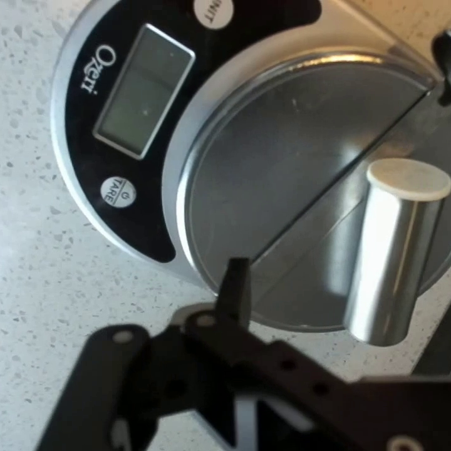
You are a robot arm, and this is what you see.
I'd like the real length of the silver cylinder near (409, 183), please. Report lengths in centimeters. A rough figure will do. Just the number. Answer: 9
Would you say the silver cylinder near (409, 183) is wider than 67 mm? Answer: No
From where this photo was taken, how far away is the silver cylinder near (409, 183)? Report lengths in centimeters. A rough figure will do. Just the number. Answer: 18
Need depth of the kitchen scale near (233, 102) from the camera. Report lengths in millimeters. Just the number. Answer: 185
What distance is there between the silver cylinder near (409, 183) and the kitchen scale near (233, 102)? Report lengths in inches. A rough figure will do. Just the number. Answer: 3
